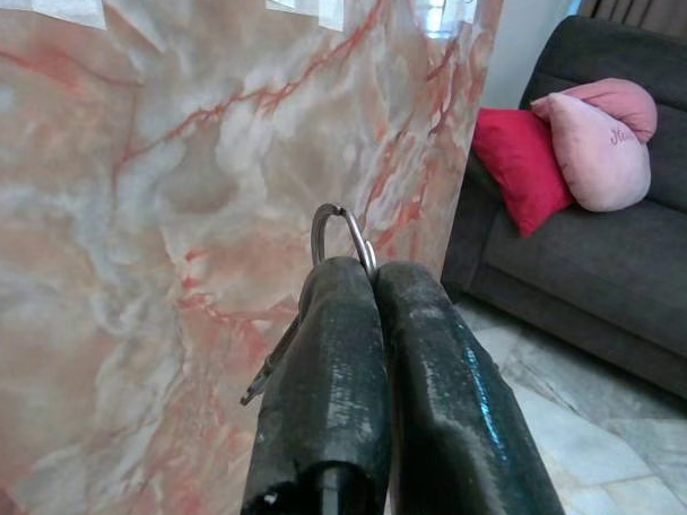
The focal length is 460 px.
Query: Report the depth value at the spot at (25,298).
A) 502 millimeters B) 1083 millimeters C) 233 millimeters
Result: C) 233 millimeters
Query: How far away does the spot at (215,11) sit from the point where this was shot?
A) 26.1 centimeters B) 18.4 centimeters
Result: A) 26.1 centimeters
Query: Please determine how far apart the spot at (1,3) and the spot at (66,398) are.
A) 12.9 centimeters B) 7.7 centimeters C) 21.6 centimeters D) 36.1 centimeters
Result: C) 21.6 centimeters
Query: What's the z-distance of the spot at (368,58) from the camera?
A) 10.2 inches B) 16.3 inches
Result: B) 16.3 inches
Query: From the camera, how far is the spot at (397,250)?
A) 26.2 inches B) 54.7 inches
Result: A) 26.2 inches
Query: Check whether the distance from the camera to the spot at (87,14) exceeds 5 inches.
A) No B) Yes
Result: B) Yes
